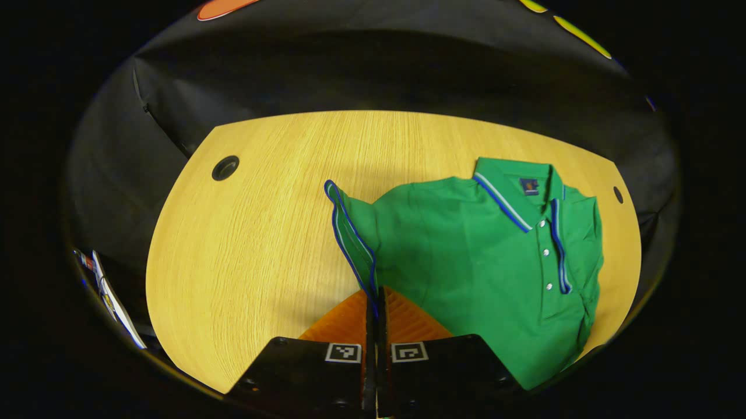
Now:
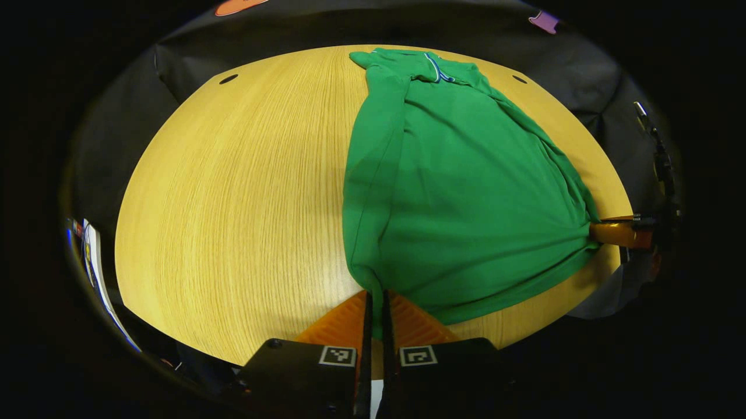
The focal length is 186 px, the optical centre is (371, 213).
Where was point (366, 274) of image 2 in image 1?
moved
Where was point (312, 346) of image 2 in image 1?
on the gripper
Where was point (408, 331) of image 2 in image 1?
on the gripper
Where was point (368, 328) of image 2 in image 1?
on the gripper
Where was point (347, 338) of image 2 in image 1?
on the gripper
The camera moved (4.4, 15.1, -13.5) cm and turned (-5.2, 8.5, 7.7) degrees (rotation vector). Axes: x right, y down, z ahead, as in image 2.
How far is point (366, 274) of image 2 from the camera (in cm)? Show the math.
Same point in image 1: it moved, so can't triangulate
Estimated depth ≈ 12.2 cm
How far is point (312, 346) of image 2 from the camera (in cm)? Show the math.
Same point in image 1: it moves with the camera, so can't triangulate
Estimated depth ≈ 6.2 cm
